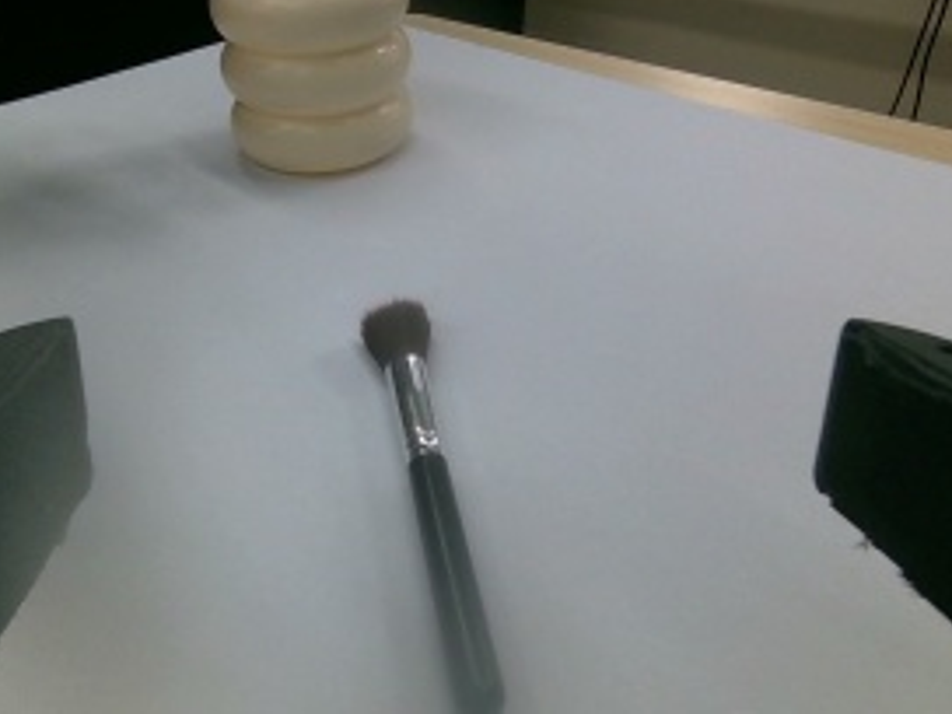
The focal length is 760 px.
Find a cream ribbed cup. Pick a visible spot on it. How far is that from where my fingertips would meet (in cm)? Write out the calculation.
Where the fingertips would meet: at (444, 337), depth: about 11.2 cm
Cream ribbed cup: at (316, 57), depth: about 36.9 cm
Forward = object depth - fingertip depth = 36.9 - 11.2 = 25.7 cm
Right of the fingertips: about -4.2 cm
Down from the fingertips: about -12.1 cm
Distance = sqrt(forward^2 + right^2 + down^2) = sqrt(25.7^2 + (-4.2)^2 + (-12.1)^2) = 28.7 cm
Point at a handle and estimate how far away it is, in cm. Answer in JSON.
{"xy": [449, 561], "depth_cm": 19.4}
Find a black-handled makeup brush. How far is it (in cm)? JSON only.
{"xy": [397, 327], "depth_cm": 26.9}
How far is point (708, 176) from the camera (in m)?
0.38
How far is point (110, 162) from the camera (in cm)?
44.3
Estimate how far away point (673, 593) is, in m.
0.19
